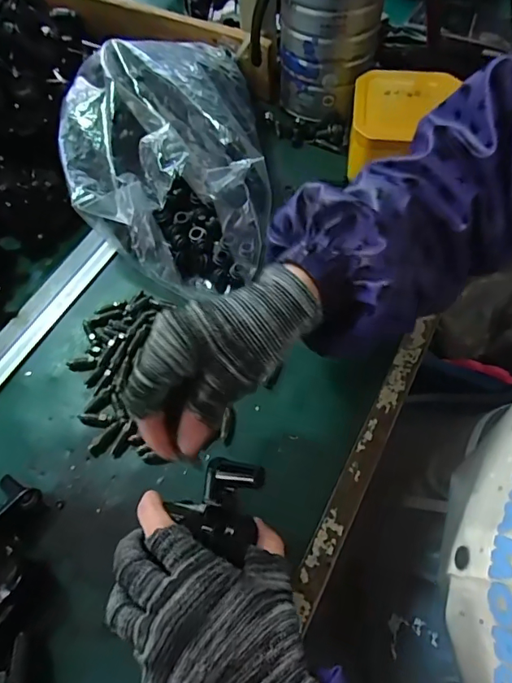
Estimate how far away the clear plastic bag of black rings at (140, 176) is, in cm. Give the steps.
Endpoints: (167, 41), (167, 301)
Physical size ≈ 24.2 cm
Size in the image = 301 - 41 = 260 px
Focal length ≈ 470 px
Distance from the camera = focal length · physical size / size in the image = 470 · 24.2 / 260 = 43.7 cm
